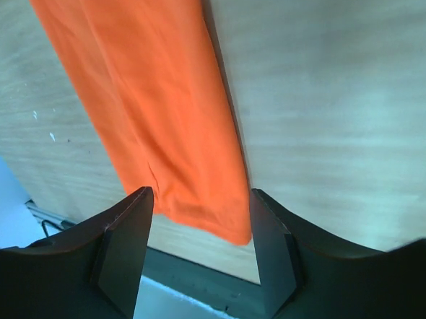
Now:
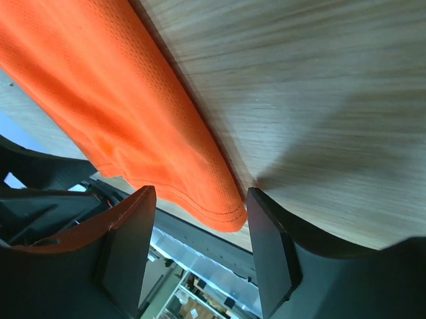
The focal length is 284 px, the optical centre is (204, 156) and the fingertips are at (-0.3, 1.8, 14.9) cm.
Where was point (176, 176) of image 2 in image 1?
[210, 212]
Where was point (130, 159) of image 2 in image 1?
[178, 200]
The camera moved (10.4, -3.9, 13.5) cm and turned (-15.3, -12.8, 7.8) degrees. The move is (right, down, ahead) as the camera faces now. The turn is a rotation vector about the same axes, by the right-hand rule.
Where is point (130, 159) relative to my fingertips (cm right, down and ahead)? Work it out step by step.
In image 1: (178, 200)
Lens distortion: small
Corrected for the turn = (178, 200) rotated by (15.3, 12.8, -7.8) degrees = (243, 122)
Parallax in x = 243 - 130 = 113 px
Pixels from centre = 243 - 204 = 39 px
Depth = (focal length × move right - pixels from centre × move ahead) / parallax = (284 × 10.4 - 39 × 13.5) / 113 = (2953.6 - 526.5) / 113 = 2427.1 / 113 = 21.5 cm
Right of the camera = (x - centre x) × depth / focal length = (130 - 204) × 21.5 / 284 = -5.6 cm
Down from the camera = (y - centre y) × depth / focal length = (159 - 156) × 21.5 / 284 = 0.2 cm
Offset = (right, down, depth) - fingertips = (-5.6, 0.2, 21.5) - (-0.3, 1.8, 14.9) = (-5.3, -1.6, 6.6) cm
Between the fingers? no
